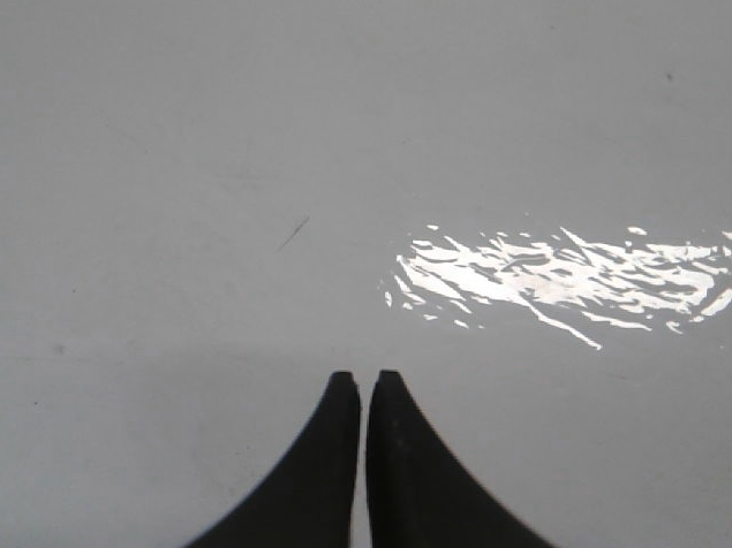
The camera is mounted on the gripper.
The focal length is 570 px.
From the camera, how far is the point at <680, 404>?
About 193 mm.

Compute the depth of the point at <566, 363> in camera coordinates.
About 199 mm.

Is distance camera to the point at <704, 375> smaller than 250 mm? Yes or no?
Yes.

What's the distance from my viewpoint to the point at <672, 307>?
About 206 mm.

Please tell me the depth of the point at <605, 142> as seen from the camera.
About 233 mm.

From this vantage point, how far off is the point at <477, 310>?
About 208 mm.

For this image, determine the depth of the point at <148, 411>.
About 197 mm.

